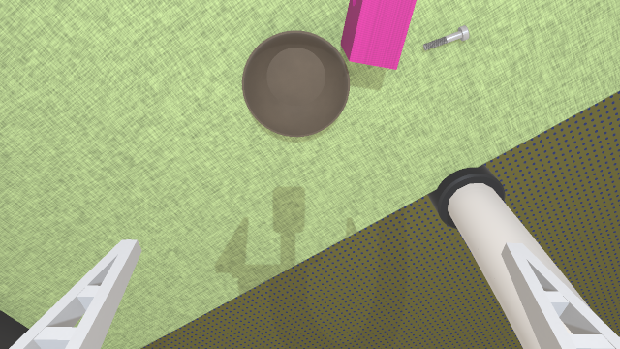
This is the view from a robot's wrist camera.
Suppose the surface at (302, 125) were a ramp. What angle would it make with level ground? 64°
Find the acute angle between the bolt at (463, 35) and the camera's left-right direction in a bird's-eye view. 20°
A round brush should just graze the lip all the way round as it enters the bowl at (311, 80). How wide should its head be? 11.0 cm
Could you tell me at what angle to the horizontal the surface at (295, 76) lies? 0°
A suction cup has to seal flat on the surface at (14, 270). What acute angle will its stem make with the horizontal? 90°
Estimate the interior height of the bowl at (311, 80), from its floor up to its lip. 3.7 cm
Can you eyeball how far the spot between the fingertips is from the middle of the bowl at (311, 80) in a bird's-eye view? 5.0 cm
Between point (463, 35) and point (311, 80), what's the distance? 17.1 cm
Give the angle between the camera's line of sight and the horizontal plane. 61°
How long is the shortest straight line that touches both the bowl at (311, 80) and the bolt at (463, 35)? 9.4 cm
